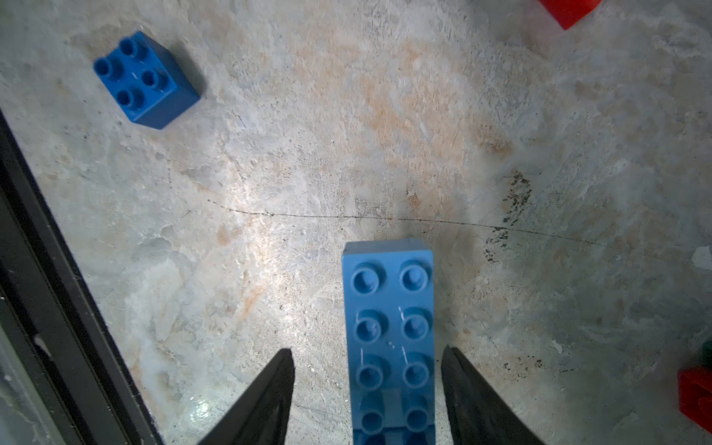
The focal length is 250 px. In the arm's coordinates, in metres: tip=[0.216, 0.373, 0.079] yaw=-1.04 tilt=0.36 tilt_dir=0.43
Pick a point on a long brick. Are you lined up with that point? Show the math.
Long brick: pixel (389, 320)
Where the gripper would land: (362, 363)
Gap right in the picture ≈ 0.009 m
Gap up in the picture ≈ 0.019 m
Picture right, in the arm's axes = (cos(yaw), sin(yaw)) = (cos(-1.04), sin(-1.04)) = (0.506, -0.862)
Picture up, in the arm's axes = (-sin(yaw), cos(yaw)) = (0.862, 0.506)
Move = gap right × picture right + gap up × picture up = 0.009 × (0.506, -0.862) + 0.019 × (0.862, 0.506) = (0.021, 0.002) m
Goal = tip + move = (0.216, 0.373) + (0.021, 0.002) = (0.237, 0.375) m
Distance to move = √(0.021² + 0.002²) = 0.021 m
Lined up (within 0.02 m)? 0.021 ≥ 0.02, so no
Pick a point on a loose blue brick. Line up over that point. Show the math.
Loose blue brick: pixel (144, 79)
Where the gripper would land: (362, 363)
Gap right in the picture ≈ -0.109 m
Gap up in the picture ≈ 0.112 m
Picture right, in the arm's axes = (cos(yaw), sin(yaw)) = (cos(-1.04), sin(-1.04)) = (0.506, -0.862)
Picture up, in the arm's axes = (-sin(yaw), cos(yaw)) = (0.862, 0.506)
Move = gap right × picture right + gap up × picture up = -0.109 × (0.506, -0.862) + 0.112 × (0.862, 0.506) = (0.041, 0.151) m
Goal = tip + move = (0.216, 0.373) + (0.041, 0.151) = (0.257, 0.524) m
Distance to move = √(0.041² + 0.151²) = 0.156 m
Lined up already (within 0.02 m)? 0.156 ≥ 0.02, so no
